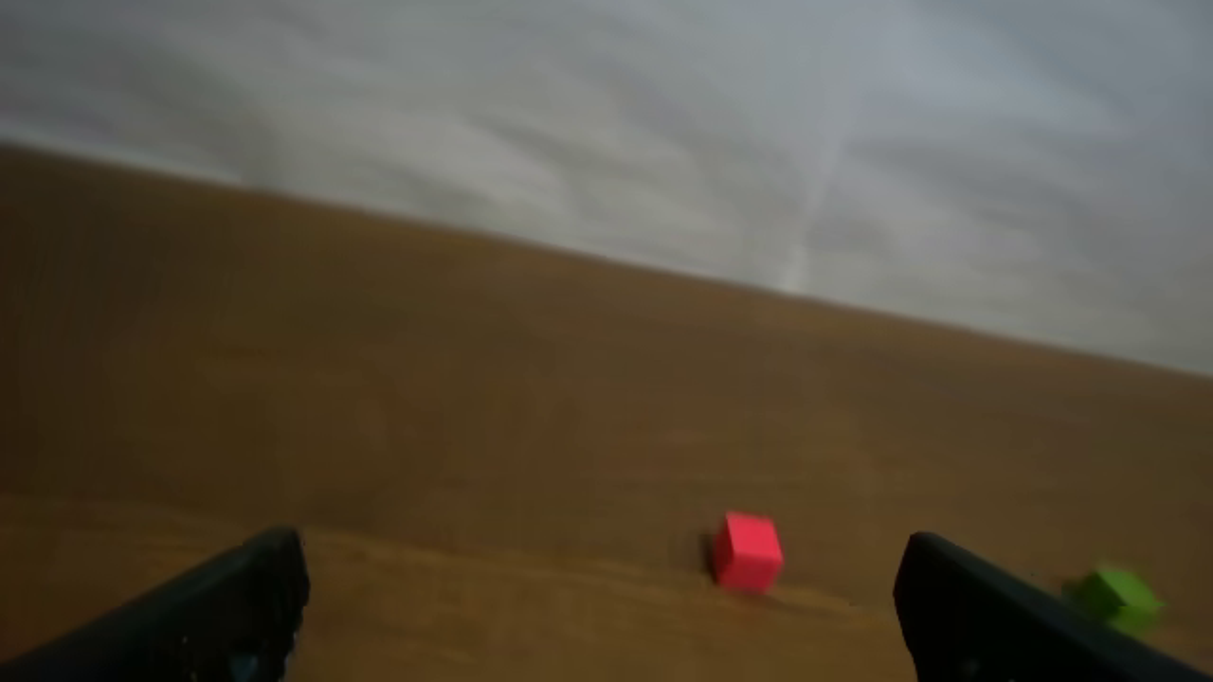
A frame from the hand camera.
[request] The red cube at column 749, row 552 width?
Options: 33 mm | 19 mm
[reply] 33 mm
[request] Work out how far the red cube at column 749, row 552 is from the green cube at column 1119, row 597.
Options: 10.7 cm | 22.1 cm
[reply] 22.1 cm
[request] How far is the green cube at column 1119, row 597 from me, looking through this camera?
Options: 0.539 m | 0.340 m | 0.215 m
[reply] 0.340 m
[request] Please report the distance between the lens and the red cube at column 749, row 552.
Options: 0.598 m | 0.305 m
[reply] 0.305 m
